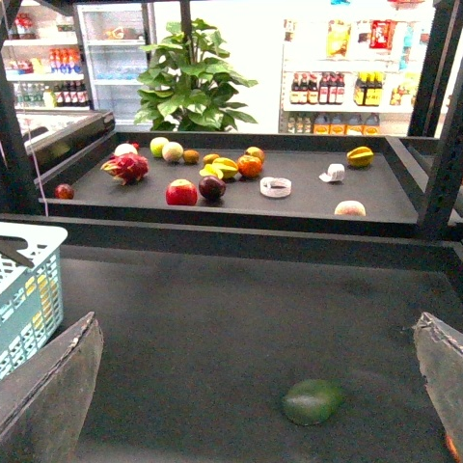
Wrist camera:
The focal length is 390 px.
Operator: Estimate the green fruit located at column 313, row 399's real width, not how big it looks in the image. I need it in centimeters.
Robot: 8.2 cm
